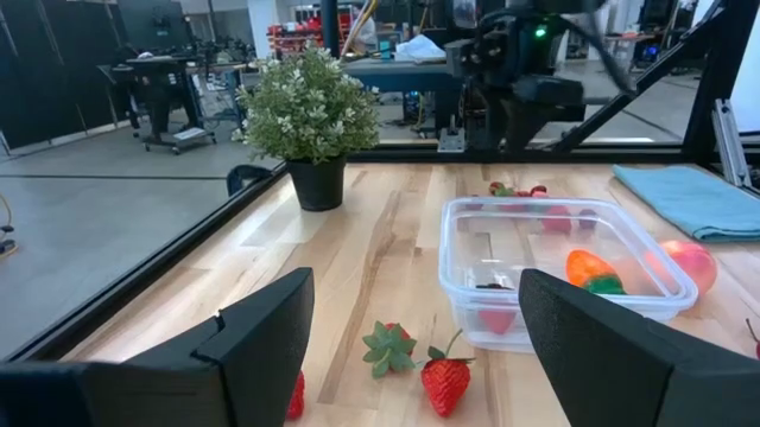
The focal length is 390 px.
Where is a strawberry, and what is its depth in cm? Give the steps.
Pixel: (444, 375)
Opposite edges: (423, 384), (469, 368)
Size in the image = √((469 - 423)² + (384 - 368)²) = 49 px
Actual size ≈ 3.3 cm
Distance from the camera = focal length × actual size / size in the image = 390 × 3.3 / 49 = 26.3 cm
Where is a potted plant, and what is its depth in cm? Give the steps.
Pixel: (310, 125)
Opposite edges: (279, 157), (356, 79)
Size in the image = √((356 - 279)² + (157 - 79)²) = 110 px
Actual size ≈ 13.7 cm
Distance from the camera = focal length × actual size / size in the image = 390 × 13.7 / 110 = 48.6 cm
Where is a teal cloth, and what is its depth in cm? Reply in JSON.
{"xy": [708, 208], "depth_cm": 46.2}
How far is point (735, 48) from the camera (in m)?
0.544
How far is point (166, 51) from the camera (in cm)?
350.3
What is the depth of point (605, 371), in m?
0.072
